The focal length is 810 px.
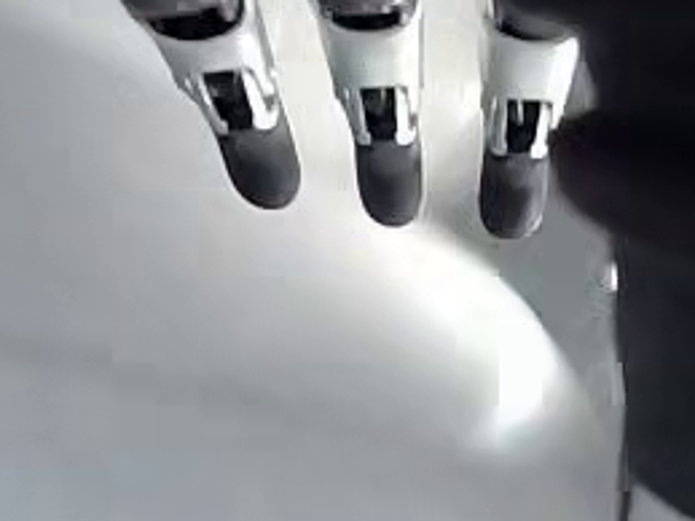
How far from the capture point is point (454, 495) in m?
0.99

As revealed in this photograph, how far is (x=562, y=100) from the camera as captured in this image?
0.594ft

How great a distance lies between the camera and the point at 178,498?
0.79 metres

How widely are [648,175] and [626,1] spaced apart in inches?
0.43

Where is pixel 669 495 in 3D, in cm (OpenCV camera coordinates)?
(2.4, 1.8, 5.7)

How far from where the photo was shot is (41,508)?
0.71 metres

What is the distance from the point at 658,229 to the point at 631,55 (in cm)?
1.2

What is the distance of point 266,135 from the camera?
0.525 ft

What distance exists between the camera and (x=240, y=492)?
2.744 feet

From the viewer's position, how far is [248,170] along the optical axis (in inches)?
6.63

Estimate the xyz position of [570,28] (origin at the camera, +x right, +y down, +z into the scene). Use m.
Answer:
(0.016, -0.016, 0.059)

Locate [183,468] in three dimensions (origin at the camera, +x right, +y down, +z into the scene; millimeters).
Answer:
(-165, 209, 822)

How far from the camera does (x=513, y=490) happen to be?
3.462 feet

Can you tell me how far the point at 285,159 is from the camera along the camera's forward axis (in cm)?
17.0
